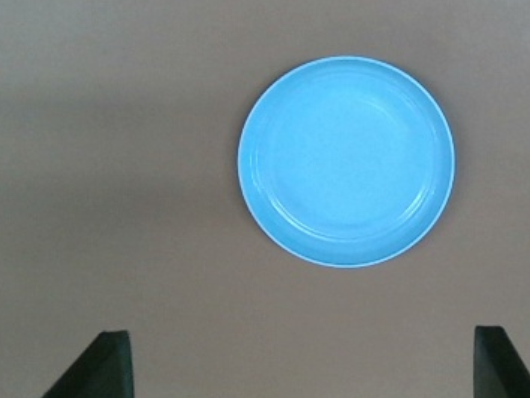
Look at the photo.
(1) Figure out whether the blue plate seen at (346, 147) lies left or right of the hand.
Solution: Right.
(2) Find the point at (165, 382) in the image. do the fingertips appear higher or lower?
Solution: Higher.
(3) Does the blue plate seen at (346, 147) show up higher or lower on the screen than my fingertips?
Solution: Higher.
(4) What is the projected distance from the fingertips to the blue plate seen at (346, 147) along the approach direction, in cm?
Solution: 38.6 cm.
